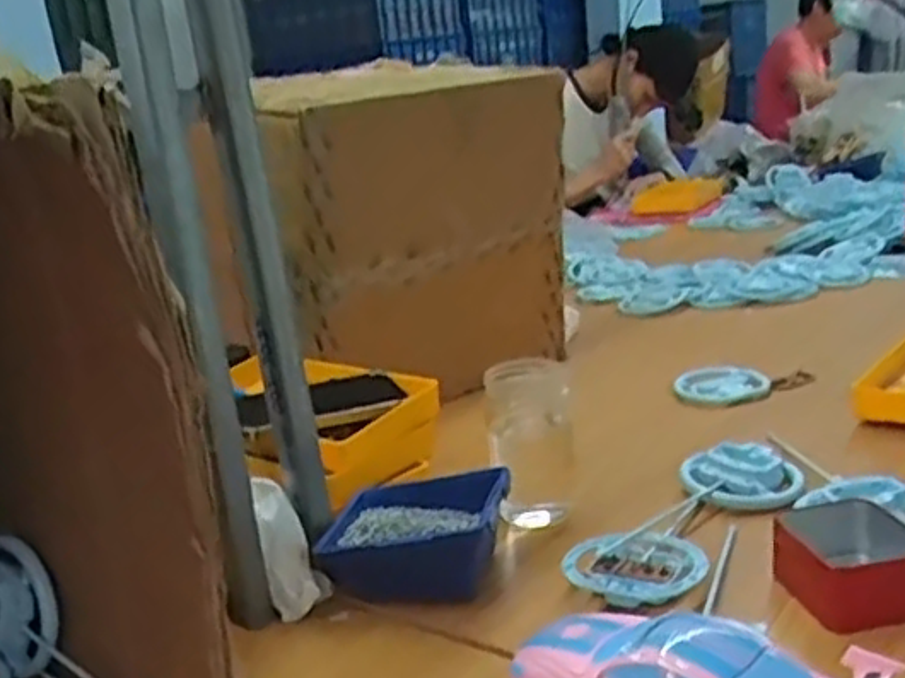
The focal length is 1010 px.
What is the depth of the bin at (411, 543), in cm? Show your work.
Opposite edges: (312, 561), (498, 531)
True size: about 15.2 cm
Size in the image = sqrt((498 - 312)^2 + (561 - 531)^2) = 188 px
Distance from the camera = focal length * true size / size in the image = 1010 * 15.2 / 188 = 81.7 cm
